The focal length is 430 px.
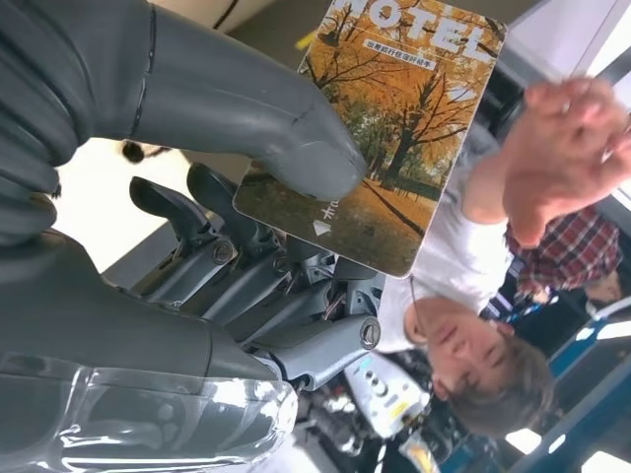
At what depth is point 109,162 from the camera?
0.48 m

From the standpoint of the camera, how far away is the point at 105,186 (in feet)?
1.64

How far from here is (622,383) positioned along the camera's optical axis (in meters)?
3.24

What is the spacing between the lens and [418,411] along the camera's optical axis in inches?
74.26

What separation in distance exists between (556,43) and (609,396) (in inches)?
147.85

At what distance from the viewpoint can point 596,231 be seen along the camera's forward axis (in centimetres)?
200.4

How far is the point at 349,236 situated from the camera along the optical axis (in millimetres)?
128

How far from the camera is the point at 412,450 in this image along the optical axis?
1800 mm

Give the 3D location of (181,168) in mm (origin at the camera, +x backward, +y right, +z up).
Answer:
(-550, -168, 85)

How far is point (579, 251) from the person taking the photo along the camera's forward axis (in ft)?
6.59

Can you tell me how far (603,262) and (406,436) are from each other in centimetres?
127.7

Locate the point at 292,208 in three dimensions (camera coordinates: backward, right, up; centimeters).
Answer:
(-13.1, -0.7, 0.9)

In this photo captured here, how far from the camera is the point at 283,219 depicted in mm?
131

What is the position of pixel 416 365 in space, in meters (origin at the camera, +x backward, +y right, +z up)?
(-1.963, 0.478, -0.607)
